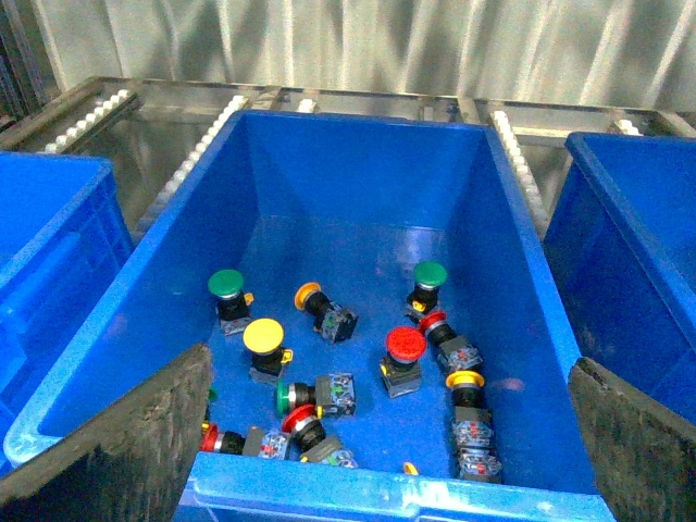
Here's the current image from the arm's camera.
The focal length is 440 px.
If the image were flipped left-to-right, on which side of the red cap at pixel <407, 345> would the yellow cap at pixel <264, 334> be, right or left?
right
Putting the red cap at pixel <407, 345> and the yellow cap at pixel <264, 334> in a lunchbox without changing their sideways order in the image, on which side does the yellow cap at pixel <264, 334> end up: right or left?
left
If this photo were rotated 180 degrees, would the box at pixel <66, 247> end up left of centre?
no
